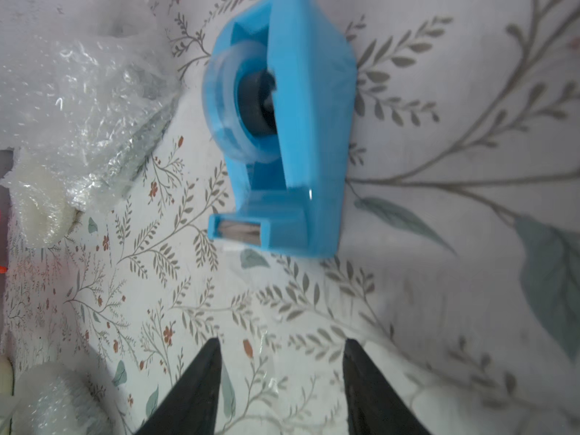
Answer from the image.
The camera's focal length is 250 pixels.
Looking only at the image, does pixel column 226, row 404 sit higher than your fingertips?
No

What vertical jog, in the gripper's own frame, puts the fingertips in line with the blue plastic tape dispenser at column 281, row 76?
Up by 90 mm

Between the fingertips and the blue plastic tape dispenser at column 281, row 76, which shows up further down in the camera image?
The fingertips

